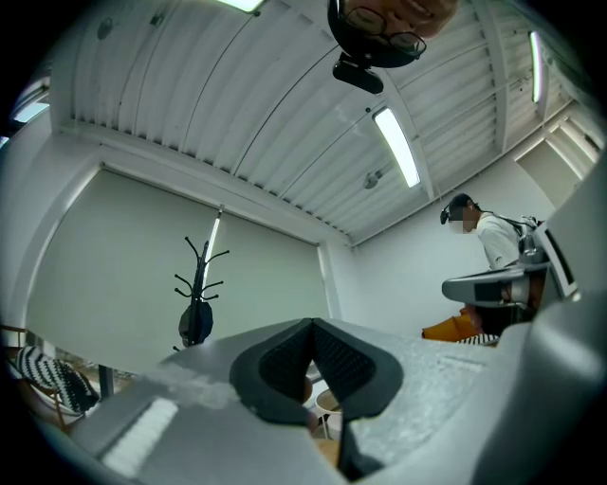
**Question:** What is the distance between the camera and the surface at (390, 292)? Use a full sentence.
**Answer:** The surface at (390, 292) has a depth from the camera of 2.39 m.

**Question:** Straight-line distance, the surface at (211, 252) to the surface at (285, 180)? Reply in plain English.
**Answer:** Straight-line distance, the surface at (211, 252) to the surface at (285, 180): 1.28 m.

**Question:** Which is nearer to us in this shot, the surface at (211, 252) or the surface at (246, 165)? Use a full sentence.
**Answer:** Between the surface at (211, 252) and the surface at (246, 165), the one closer to the camera is the surface at (211, 252).

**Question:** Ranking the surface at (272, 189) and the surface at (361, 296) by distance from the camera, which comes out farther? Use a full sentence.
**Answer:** Of the surface at (272, 189) and the surface at (361, 296), the one with the larger depth is the surface at (361, 296).

